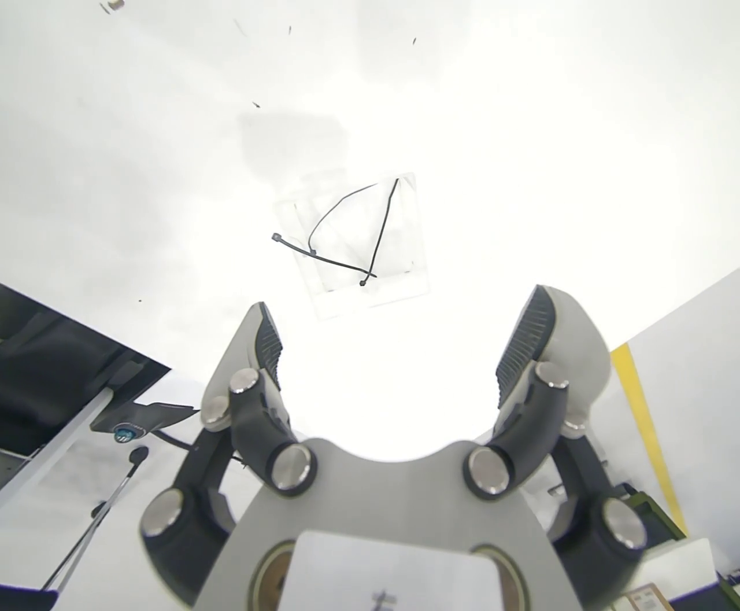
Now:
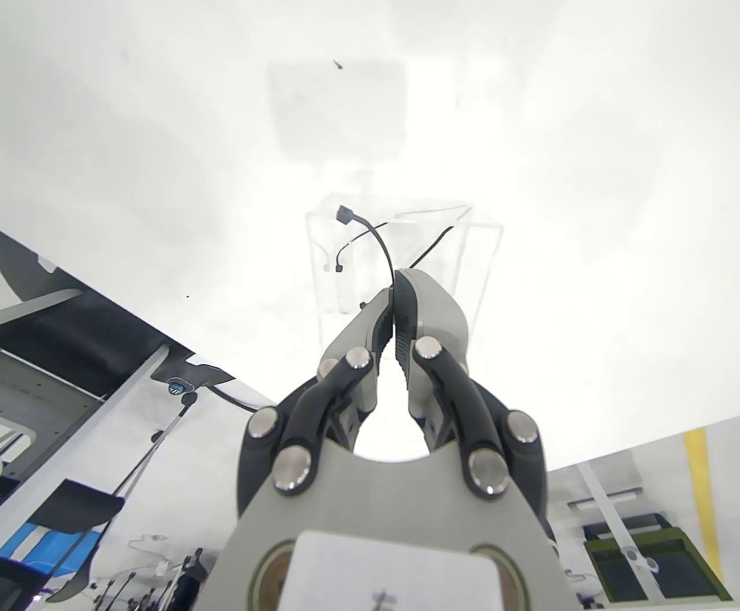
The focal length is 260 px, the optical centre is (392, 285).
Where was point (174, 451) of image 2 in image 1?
[119, 524]
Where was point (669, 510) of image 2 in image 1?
[633, 477]
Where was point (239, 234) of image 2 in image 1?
[188, 233]
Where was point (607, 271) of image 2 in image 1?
[485, 239]
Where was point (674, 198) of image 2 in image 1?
[511, 183]
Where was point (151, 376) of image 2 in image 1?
[91, 426]
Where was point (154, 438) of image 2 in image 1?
[94, 513]
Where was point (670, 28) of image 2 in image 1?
[476, 73]
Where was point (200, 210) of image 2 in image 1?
[152, 216]
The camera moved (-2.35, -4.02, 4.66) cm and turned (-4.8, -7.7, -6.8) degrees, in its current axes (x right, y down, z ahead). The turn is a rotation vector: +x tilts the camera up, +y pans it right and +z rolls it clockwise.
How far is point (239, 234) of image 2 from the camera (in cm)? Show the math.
In image 1: (188, 233)
Lens distortion: small
Corrected for the turn = (188, 233) rotated by (4.8, 7.7, 6.8) degrees = (244, 195)
Shift in y = 195 - 234 = -39 px
Pixels from centre = 195 - 285 = -90 px
Depth = (focal length × move down - pixels from centre × move ahead) / shift = (260 × (-4.02) - (-90) × 4.66) / (-39) = (-1045.2 - (-419.4)) / (-39) = -625.8 / (-39) = 16.0 cm
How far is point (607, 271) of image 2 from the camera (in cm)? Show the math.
In image 1: (485, 239)
Lens distortion: small
Corrected for the turn = (485, 239) rotated by (4.8, 7.7, 6.8) degrees = (535, 227)
Shift in x = 535 - 607 = -72 px
Pixels from centre = 535 - 392 = 143 px
Depth = (focal length × move right - pixels from centre × move ahead) / shift = (260 × (-2.35) - 143 × 4.66) / (-72) = (-611 - 666.38) / (-72) = -1277.38 / (-72) = 17.7 cm
